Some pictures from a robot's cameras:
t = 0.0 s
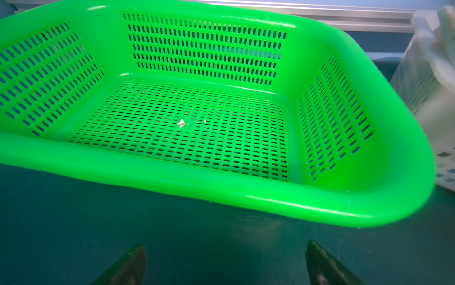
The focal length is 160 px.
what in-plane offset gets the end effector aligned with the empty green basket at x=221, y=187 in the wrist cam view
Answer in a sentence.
Aiming the tool tip at the empty green basket at x=221, y=187 without moving forward requires 0.001 metres left and 0.031 metres up.
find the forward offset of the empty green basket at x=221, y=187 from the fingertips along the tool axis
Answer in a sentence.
In the pointing direction, the distance still to close between the jaws and the empty green basket at x=221, y=187 is 0.008 metres.
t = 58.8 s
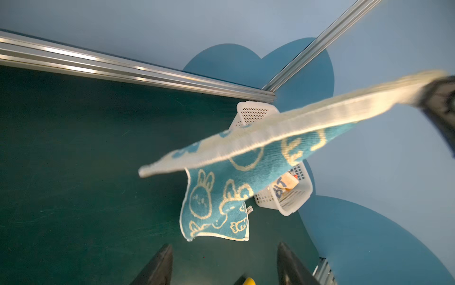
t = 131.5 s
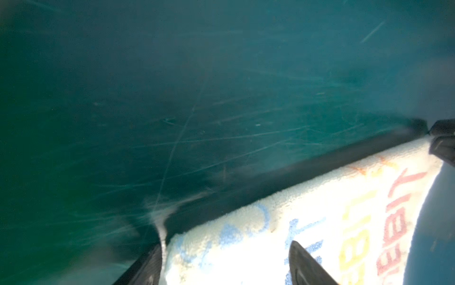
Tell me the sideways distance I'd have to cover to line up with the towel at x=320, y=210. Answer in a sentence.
I need to move sideways to line up with the towel at x=320, y=210, and the move is 0.074 metres right.
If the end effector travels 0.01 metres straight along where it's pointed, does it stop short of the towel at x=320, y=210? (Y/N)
Y.
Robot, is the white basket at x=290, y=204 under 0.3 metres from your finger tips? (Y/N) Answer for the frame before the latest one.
N.
